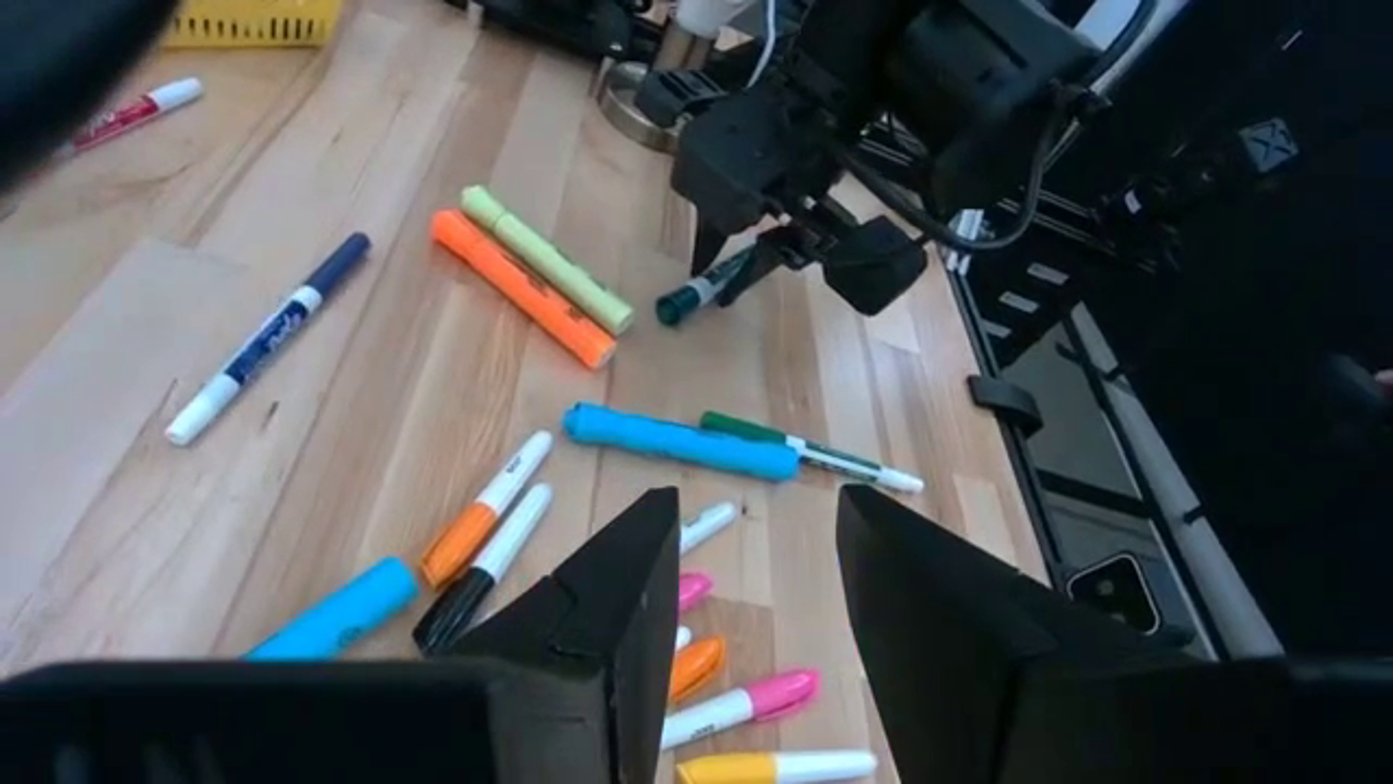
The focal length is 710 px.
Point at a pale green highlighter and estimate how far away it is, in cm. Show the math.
Position in the image: (597, 301)
Opposite edges: (462, 192), (628, 326)
Size in the image = sqrt((628 - 462)**2 + (326 - 192)**2) = 213 px
True size ~ 12.0 cm
Depth = focal length * true size / size in the image = 710 * 12.0 / 213 = 40.0 cm
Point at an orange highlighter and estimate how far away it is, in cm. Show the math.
Position in the image: (458, 231)
Opposite edges: (435, 215), (607, 358)
Size in the image = sqrt((607 - 435)**2 + (358 - 215)**2) = 224 px
True size ~ 12.2 cm
Depth = focal length * true size / size in the image = 710 * 12.2 / 224 = 38.7 cm
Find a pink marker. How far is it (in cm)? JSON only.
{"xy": [775, 695], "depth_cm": 28.8}
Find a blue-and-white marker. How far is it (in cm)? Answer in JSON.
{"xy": [284, 325], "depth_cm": 30.6}
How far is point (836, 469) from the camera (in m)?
0.391
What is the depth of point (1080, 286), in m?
0.737
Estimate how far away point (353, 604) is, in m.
0.241
